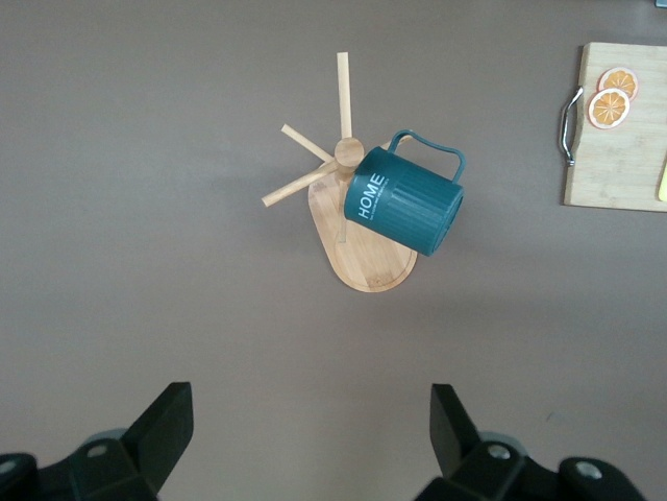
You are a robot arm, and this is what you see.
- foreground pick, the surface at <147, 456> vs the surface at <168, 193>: the surface at <147, 456>
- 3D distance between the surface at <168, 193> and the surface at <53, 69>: 0.25 metres
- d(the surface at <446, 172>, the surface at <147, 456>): 0.58 metres
